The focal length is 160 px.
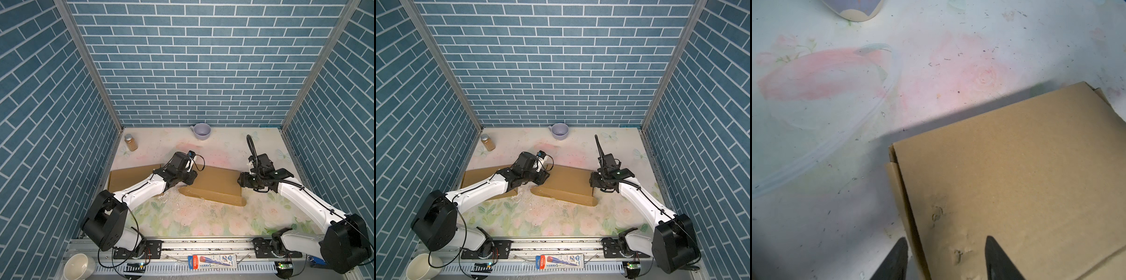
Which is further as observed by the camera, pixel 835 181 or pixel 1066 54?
pixel 1066 54

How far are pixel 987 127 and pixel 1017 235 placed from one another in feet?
0.336

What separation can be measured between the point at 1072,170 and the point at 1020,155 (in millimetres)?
54

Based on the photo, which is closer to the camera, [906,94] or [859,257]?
[859,257]

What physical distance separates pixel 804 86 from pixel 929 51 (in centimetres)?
18.9

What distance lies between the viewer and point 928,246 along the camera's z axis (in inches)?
4.78

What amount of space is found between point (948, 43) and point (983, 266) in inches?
11.91

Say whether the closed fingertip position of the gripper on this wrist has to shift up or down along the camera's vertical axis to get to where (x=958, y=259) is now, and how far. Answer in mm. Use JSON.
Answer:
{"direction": "down", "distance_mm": 30}

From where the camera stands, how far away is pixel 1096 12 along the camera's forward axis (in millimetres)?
361

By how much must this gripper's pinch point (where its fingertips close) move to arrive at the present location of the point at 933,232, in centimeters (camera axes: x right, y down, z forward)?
(-0.7, 1.4, 3.6)

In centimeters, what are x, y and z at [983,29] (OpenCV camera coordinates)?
(8.4, -19.0, 30.5)

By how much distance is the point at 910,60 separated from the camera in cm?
26.6

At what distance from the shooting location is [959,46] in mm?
287

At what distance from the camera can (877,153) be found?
8.27 inches

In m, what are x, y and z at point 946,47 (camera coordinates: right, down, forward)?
(0.013, -0.148, 0.283)

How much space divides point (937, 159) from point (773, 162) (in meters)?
0.202

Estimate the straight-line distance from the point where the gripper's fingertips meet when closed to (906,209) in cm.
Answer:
5.7

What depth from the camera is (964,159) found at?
0.517ft

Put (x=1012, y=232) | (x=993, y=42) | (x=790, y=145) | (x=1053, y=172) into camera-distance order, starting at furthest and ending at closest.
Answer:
1. (x=993, y=42)
2. (x=790, y=145)
3. (x=1053, y=172)
4. (x=1012, y=232)

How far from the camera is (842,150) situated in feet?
0.680

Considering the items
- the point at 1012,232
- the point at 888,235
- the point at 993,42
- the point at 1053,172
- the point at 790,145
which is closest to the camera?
the point at 1012,232

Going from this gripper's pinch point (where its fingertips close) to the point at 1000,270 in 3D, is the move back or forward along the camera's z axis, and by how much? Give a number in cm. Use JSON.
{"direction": "back", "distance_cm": 2.8}

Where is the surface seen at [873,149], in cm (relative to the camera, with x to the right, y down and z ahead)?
(-8.7, 1.3, 21.1)

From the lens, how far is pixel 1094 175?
0.155 metres

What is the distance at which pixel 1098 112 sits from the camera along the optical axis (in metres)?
0.195

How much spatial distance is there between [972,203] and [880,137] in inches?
5.78

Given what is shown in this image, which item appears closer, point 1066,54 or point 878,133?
point 878,133
